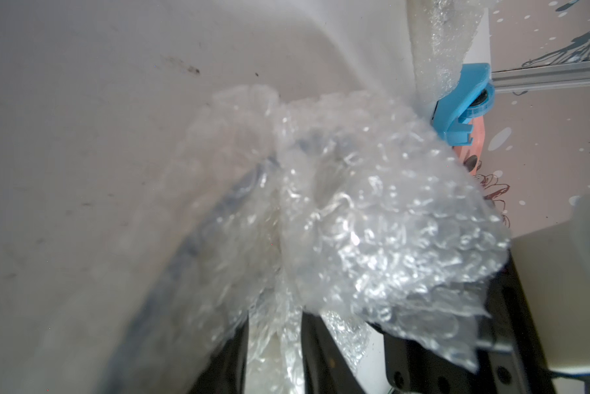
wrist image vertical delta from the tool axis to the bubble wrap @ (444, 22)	0.12 meters up.
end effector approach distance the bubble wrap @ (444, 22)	0.15 meters.
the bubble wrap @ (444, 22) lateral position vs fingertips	0.14 meters right.
